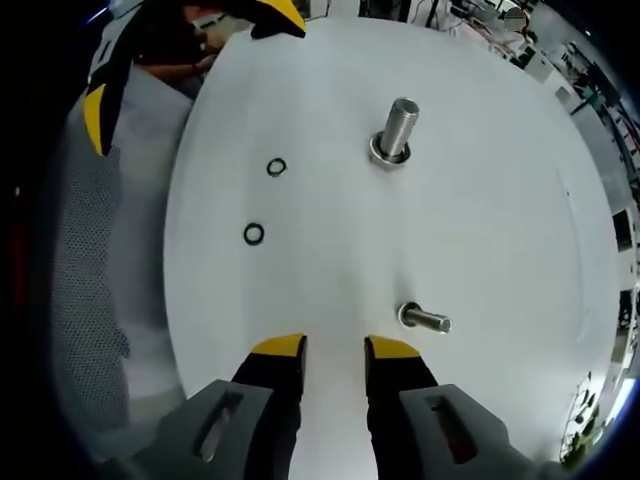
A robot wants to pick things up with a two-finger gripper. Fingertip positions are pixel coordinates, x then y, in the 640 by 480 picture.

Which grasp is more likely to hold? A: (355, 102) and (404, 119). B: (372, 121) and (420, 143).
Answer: B

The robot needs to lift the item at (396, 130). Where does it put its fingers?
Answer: [[370, 122], [421, 145]]

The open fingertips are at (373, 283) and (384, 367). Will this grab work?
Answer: No

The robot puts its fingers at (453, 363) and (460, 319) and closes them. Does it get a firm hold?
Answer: No

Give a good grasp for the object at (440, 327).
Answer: [[399, 291], [442, 344]]

